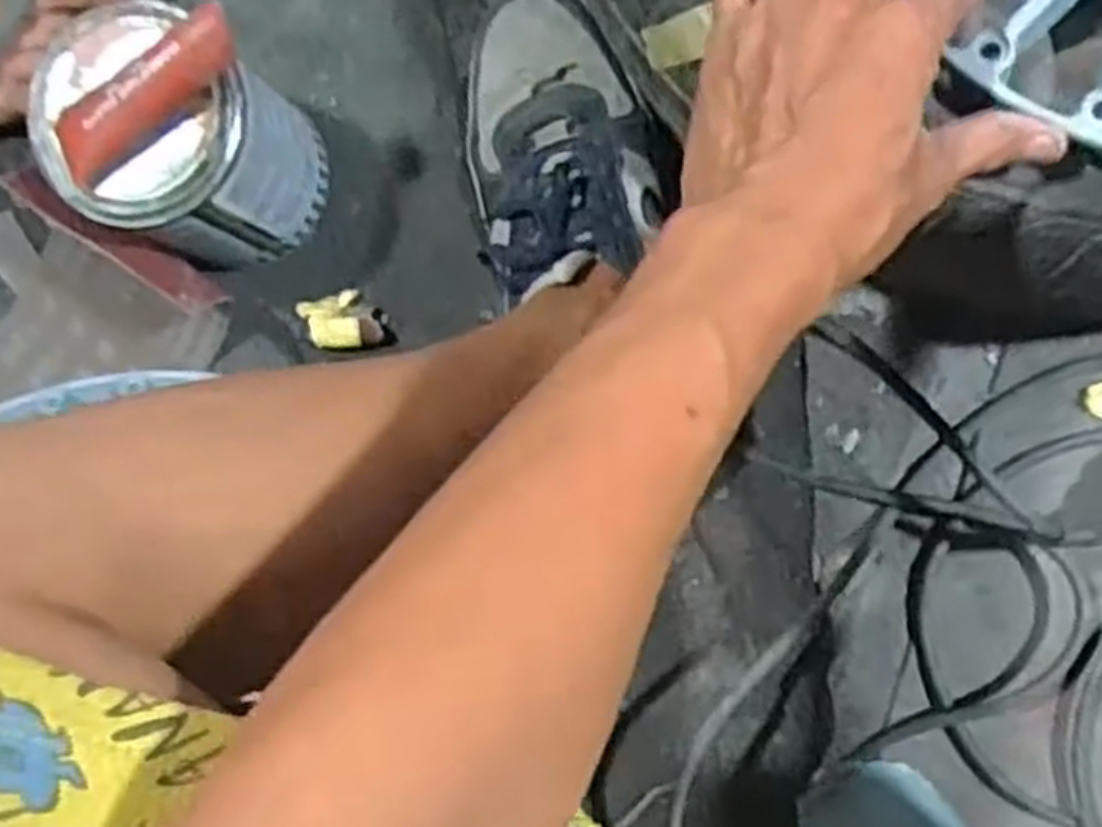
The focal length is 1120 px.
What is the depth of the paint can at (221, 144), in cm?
58.3
